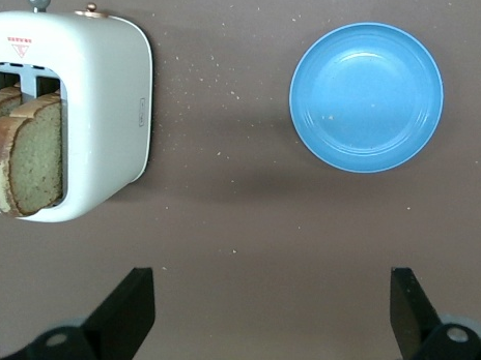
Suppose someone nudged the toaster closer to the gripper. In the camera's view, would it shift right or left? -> right
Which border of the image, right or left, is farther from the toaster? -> right
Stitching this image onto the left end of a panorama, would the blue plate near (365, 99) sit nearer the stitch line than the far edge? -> yes
